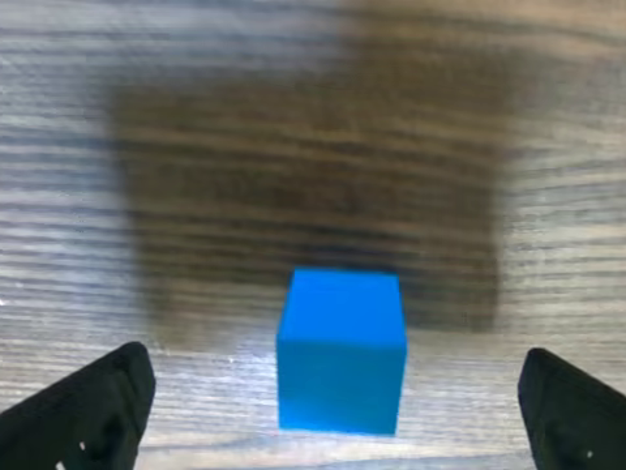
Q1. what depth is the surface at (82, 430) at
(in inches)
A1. Maybe 3.0 inches.

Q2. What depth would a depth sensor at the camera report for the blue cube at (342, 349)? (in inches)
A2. It's about 3.3 inches away.

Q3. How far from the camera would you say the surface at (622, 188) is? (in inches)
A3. Close to 3.6 inches.

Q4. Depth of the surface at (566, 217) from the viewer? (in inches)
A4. About 3.7 inches.

